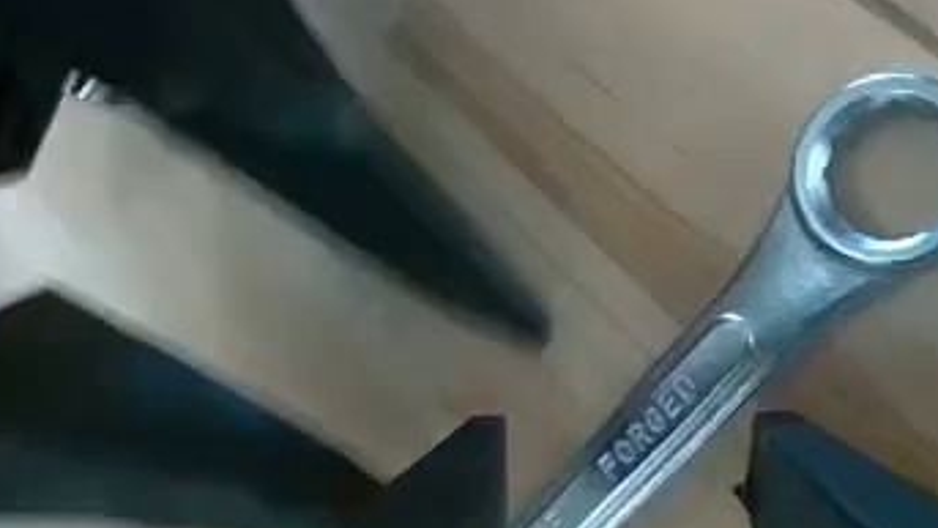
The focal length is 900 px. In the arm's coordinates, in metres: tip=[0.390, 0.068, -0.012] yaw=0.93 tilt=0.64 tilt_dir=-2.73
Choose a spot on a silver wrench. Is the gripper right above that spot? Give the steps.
Silver wrench: at (657, 425)
Where the gripper would land: (668, 455)
Gap right in the picture ≈ -0.001 m
Gap up in the picture ≈ 0.004 m
Picture right, in the arm's axes = (cos(yaw), sin(yaw)) = (cos(0.93), sin(0.93)) = (0.598, 0.802)
Picture up, in the arm's axes = (-sin(yaw), cos(yaw)) = (-0.802, 0.598)
Move = gap right × picture right + gap up × picture up = -0.001 × (0.598, 0.802) + 0.004 × (-0.802, 0.598) = (-0.004, 0.002) m
New position = tip + move = (0.390, 0.068) + (-0.004, 0.002) = (0.386, 0.070) m
Length of the move = √((-0.004)² + 0.002²) = 0.004 m
Lined up (within 0.02 m)? 0.004 < 0.02, so yes
